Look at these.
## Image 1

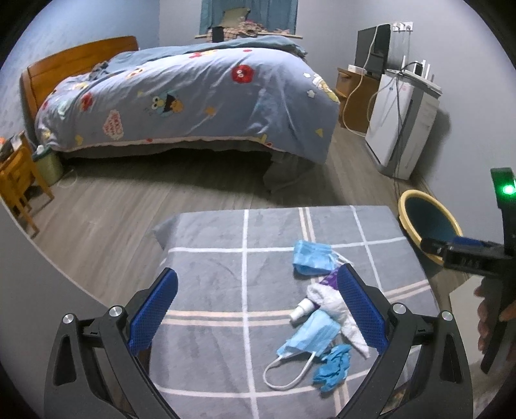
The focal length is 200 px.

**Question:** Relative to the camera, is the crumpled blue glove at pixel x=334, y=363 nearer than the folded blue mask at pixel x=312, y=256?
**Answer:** yes

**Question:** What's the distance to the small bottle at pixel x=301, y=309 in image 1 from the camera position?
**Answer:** 0.260 meters.

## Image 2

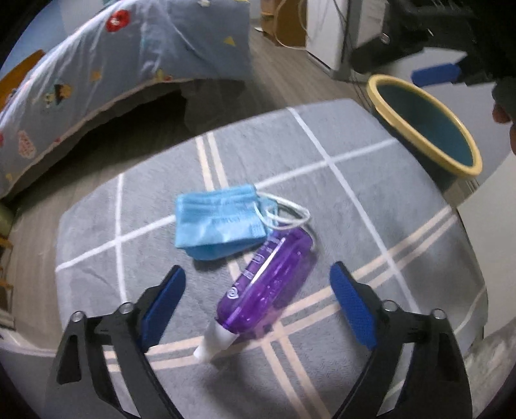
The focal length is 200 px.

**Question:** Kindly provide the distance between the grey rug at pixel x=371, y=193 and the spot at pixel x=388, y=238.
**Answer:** Just about 0.050 meters.

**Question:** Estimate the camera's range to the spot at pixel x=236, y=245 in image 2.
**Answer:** Somewhere near 0.159 meters.

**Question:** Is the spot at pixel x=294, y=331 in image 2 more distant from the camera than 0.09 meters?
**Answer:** yes

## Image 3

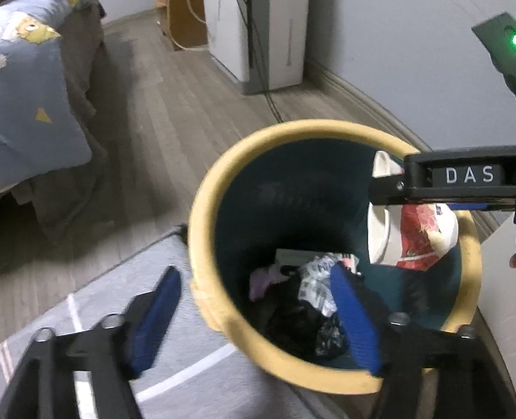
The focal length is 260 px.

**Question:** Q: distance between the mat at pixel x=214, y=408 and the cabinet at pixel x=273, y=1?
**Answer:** It comes to 0.846 meters.

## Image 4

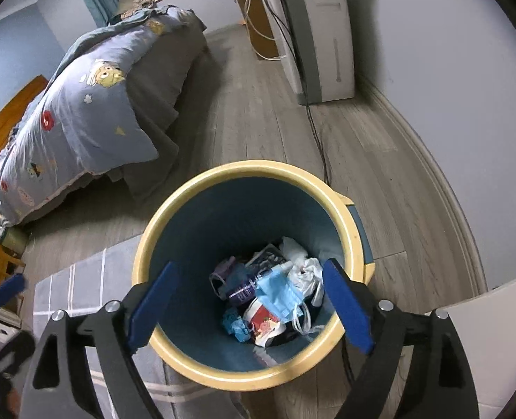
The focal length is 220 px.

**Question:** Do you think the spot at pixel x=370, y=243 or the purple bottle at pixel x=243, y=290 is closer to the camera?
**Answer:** The nearer one is the purple bottle at pixel x=243, y=290.

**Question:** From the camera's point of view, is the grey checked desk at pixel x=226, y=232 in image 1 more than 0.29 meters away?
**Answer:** yes

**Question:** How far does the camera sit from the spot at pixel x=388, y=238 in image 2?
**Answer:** It's about 0.161 meters away.

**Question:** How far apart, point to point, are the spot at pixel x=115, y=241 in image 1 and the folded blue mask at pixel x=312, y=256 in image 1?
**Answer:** About 0.681 meters.

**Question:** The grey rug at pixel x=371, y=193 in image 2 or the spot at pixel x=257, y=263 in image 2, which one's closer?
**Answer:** The spot at pixel x=257, y=263 in image 2 is closest.

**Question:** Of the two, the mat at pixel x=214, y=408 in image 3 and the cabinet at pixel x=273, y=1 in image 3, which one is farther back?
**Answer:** the cabinet

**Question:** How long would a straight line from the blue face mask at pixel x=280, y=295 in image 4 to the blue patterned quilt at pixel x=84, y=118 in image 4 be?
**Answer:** 0.634 meters or so.

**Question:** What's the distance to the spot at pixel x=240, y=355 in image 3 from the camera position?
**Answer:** I'd say 0.160 meters.

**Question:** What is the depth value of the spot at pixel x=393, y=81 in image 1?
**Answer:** The camera is 0.723 meters from the spot at pixel x=393, y=81 in image 1.

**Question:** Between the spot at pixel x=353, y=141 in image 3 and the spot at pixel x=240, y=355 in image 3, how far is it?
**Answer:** My estimate is 0.237 meters.

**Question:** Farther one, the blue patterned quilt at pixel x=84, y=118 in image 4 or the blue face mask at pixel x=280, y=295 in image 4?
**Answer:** The blue patterned quilt is the more distant one.

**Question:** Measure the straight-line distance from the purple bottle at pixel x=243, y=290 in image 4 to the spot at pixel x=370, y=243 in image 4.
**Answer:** It comes to 0.295 meters.

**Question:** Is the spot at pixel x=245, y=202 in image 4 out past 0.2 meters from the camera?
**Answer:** yes

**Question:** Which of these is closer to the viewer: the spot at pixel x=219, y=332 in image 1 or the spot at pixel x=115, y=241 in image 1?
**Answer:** That would be the spot at pixel x=219, y=332 in image 1.

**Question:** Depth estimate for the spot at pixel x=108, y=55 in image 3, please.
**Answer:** Close to 1.230 meters.

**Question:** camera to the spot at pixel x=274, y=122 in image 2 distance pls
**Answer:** That's 0.239 meters.

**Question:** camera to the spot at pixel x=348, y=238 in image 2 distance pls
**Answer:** The camera is 0.165 meters from the spot at pixel x=348, y=238 in image 2.

